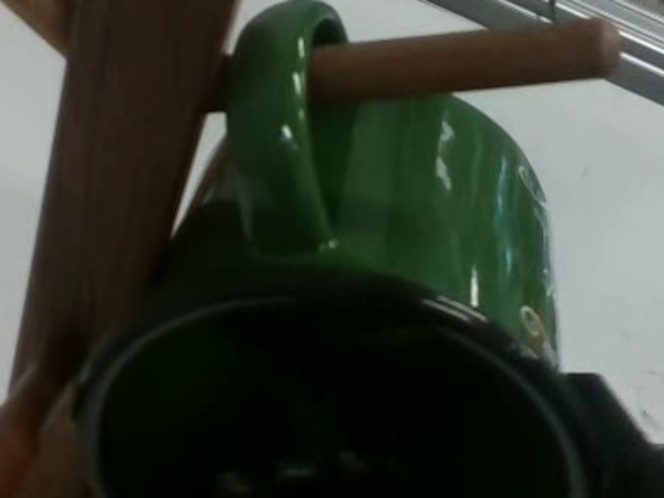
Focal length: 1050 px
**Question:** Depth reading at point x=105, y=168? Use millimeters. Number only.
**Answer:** 175

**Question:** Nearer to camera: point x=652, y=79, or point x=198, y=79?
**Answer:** point x=198, y=79

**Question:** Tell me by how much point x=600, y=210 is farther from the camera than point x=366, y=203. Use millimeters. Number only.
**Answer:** 476

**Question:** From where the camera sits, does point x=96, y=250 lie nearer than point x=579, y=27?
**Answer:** no

